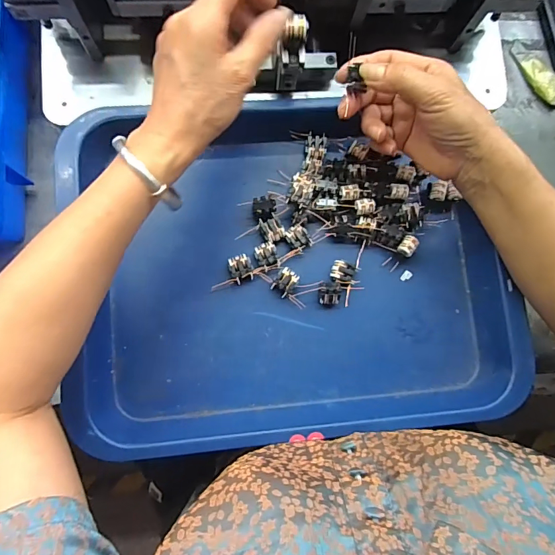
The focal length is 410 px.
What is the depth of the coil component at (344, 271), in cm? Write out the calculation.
Opposite edges: (330, 271), (356, 271)
Actual span ≈ 2.4 cm
Apparent span = 356 − 330 = 26 px
Distance = focal length × actual span / apparent span = 410 × 2.4 / 26 = 37.8 cm
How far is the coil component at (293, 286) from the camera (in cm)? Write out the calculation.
Opposite edges: (279, 270), (317, 291)
Actual span ≈ 4.0 cm
Apparent span = √((317 − 279)² + (291 − 270)²) = 43 px
Distance = focal length × actual span / apparent span = 410 × 4.0 / 43 = 38.1 cm
